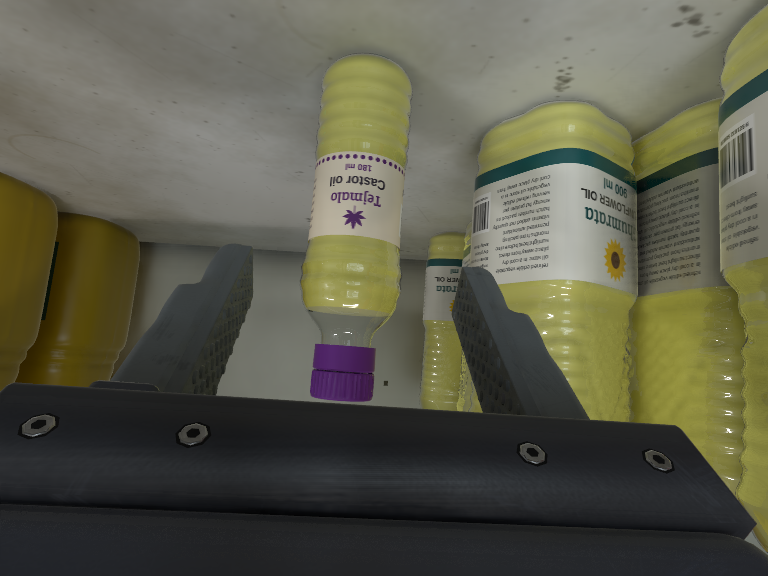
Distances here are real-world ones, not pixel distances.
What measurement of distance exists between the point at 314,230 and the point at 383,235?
3.1 centimetres

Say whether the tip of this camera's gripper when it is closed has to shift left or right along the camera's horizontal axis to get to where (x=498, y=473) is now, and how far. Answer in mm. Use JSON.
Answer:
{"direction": "right", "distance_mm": 26}

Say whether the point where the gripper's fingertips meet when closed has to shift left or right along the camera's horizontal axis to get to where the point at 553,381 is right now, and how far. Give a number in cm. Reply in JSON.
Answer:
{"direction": "right", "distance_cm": 4.9}

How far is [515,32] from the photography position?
7.81 inches

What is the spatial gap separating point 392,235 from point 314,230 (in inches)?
1.38

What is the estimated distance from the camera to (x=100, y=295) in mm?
546

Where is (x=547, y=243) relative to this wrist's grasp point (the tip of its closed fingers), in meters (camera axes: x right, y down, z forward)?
(0.088, -0.019, 0.062)

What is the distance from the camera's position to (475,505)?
6.3cm

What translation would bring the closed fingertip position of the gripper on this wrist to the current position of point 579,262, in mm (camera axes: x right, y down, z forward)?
(100, -10, 56)

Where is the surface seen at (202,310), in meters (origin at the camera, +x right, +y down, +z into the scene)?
(-0.045, 0.006, 0.117)

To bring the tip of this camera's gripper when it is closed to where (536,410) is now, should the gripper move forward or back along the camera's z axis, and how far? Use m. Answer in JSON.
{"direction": "back", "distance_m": 0.062}

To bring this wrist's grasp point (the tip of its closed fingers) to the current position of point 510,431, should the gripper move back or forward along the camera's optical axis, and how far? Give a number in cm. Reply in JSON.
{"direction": "back", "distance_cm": 8.7}

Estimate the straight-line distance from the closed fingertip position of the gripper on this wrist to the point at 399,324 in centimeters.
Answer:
49.9

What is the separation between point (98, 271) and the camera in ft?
1.782

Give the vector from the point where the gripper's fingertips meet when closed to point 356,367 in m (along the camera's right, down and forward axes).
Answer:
(-0.002, 0.037, 0.040)

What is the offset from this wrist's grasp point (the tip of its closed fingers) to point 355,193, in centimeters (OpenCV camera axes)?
(-0.3, -3.9, 4.2)

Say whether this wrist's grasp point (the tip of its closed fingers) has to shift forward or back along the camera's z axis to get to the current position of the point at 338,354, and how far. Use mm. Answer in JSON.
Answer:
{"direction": "forward", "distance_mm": 40}

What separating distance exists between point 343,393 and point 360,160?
102mm

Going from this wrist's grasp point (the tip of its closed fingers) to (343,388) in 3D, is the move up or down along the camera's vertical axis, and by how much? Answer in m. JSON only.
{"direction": "down", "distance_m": 0.045}

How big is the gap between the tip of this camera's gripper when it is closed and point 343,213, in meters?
0.052
